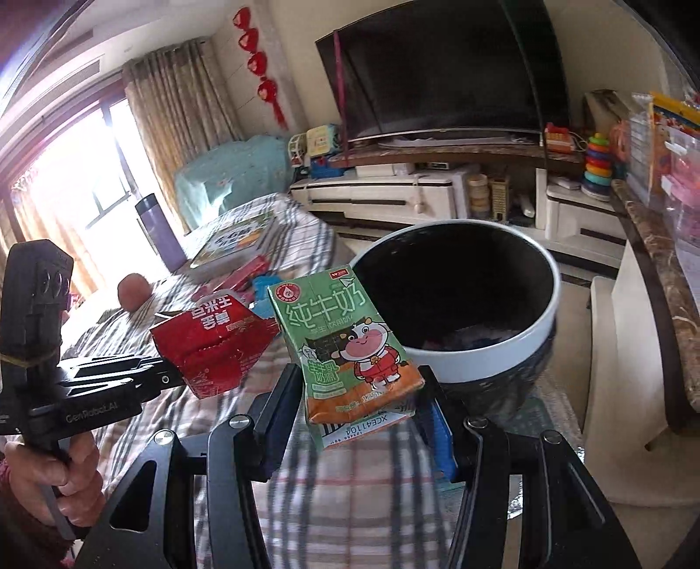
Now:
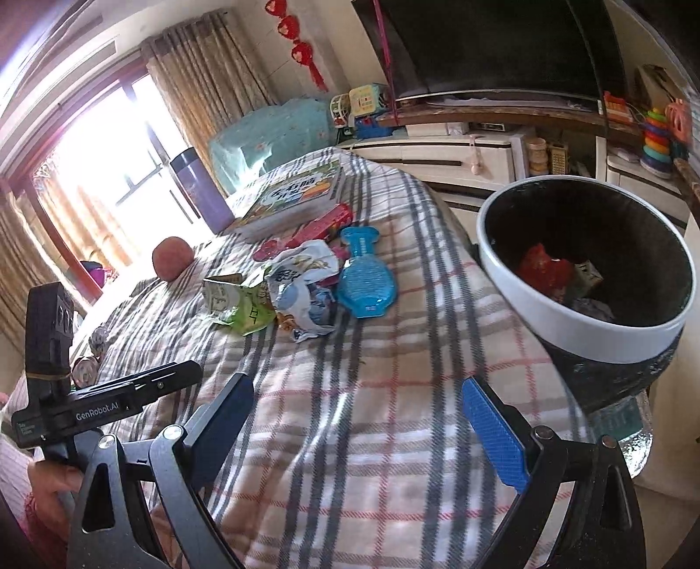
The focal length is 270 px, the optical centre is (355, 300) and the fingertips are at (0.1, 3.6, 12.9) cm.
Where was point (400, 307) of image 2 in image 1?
[276, 346]
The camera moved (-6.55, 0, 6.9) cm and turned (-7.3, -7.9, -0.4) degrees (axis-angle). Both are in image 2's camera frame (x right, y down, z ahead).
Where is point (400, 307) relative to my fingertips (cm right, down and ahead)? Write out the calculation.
Match in image 1: (276, 346)
Lens distortion: small
Corrected for the turn = (276, 346) rotated by (7.3, 7.9, 0.4) degrees = (316, 310)
Shift in x = 316 - 400 = -84 px
Pixels from centre = 316 - 355 = -39 px
Depth = (focal length * move right - pixels from centre * move ahead) / shift = (270 * (-6.55) - (-39) * 6.9) / (-84) = (-1768.5 - (-269.1)) / (-84) = -1499.4 / (-84) = 17.9 cm
Right of the camera = (x - centre x) * depth / focal length = (400 - 355) * 17.9 / 270 = 3.0 cm
Down from the camera = (y - centre y) * depth / focal length = (307 - 300) * 17.9 / 270 = 0.5 cm
From the fingertips = (right, down, depth) - fingertips = (3.0, 0.5, 17.9) - (0.1, 3.6, 12.9) = (2.9, -3.1, 5.0) cm
Would closing now pinch that exact spot? no
